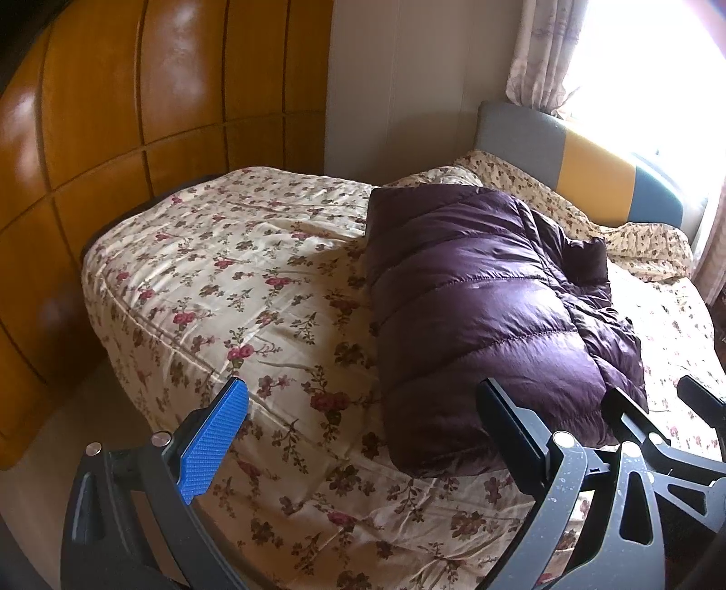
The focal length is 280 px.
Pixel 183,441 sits 6.4 cm from the camera.
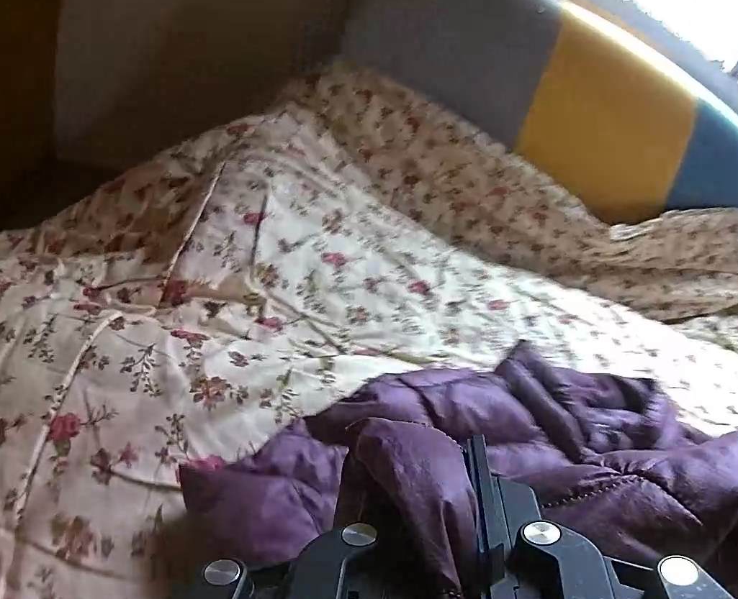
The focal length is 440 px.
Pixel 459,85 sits 72.3 cm from the camera.
